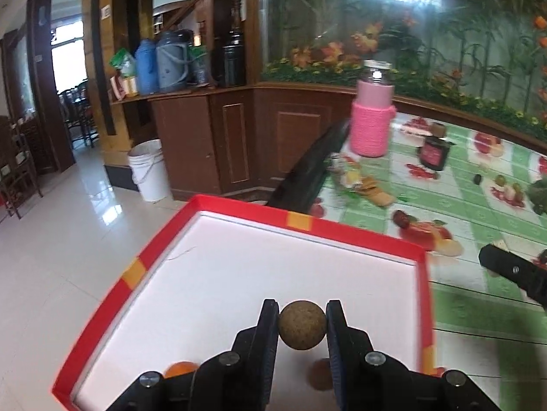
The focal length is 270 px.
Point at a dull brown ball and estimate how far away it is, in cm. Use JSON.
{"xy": [301, 321], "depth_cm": 11.3}
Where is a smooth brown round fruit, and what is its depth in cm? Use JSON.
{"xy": [320, 380], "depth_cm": 17.7}
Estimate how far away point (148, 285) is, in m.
0.222
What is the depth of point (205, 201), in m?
0.292
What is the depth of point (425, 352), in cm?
18.2
